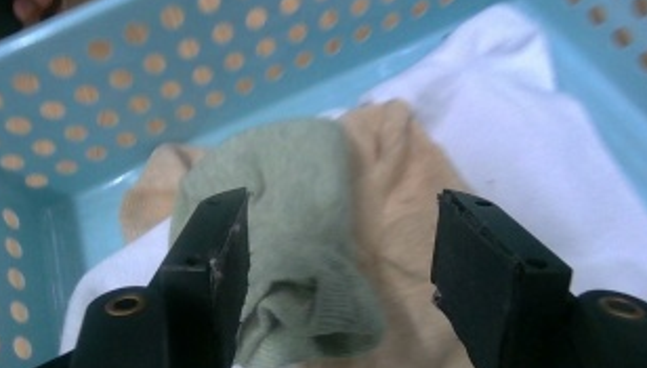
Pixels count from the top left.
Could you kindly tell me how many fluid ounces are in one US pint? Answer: 16 US fluid ounces
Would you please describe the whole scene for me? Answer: The view looks down into a light blue plastic basket with round holes in its sides. Inside are a muted green sock, a tan fabric item and some white fabric. Two black gripper jaws reach in from the bottom of the picture, on either side of the green sock.
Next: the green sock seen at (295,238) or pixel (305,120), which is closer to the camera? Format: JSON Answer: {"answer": "green sock seen at (295,238)"}
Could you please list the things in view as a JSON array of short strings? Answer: ["blue basket with round holes", "green sock", "tan fabric item", "white fabric", "black gripper jaws"]
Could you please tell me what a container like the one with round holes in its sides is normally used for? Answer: Holding or carrying laundry
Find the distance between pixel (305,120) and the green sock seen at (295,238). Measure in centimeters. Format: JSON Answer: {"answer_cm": 4.6}
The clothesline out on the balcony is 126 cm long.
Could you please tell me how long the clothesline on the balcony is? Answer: 126 cm
